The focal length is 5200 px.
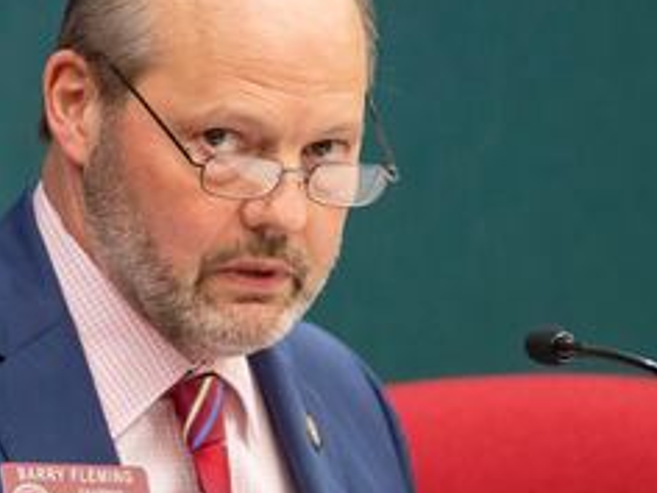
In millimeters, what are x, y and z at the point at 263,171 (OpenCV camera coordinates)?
(-63, -72, 4970)

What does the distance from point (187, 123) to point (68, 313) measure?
22cm

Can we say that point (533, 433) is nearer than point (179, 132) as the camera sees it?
No

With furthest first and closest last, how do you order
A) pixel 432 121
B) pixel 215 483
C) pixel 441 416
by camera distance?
pixel 432 121, pixel 441 416, pixel 215 483

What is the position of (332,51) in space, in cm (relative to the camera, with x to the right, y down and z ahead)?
(0, -19, 505)

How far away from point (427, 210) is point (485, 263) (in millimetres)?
213

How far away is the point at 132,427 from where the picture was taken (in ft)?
16.4

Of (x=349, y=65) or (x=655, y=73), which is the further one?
(x=655, y=73)

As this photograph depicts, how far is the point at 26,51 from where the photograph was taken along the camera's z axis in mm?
8089

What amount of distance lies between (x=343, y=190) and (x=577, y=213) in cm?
458

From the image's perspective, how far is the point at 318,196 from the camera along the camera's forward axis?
503 cm

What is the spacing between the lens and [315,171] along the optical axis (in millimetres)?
5037

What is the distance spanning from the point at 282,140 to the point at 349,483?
0.64m

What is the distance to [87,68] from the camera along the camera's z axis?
5.16m

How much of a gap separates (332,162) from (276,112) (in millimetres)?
134

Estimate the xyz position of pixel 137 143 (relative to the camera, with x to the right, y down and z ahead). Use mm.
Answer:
(-185, -100, 5030)

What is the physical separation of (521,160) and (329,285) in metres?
0.67

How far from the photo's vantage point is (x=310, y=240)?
5.03 meters

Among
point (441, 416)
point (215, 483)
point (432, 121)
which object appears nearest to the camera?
point (215, 483)

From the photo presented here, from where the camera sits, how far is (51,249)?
5.15 meters

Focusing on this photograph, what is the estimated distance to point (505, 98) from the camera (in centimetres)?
942

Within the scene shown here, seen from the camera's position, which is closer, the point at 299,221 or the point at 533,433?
the point at 299,221

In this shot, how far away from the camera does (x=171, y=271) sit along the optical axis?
16.3 feet
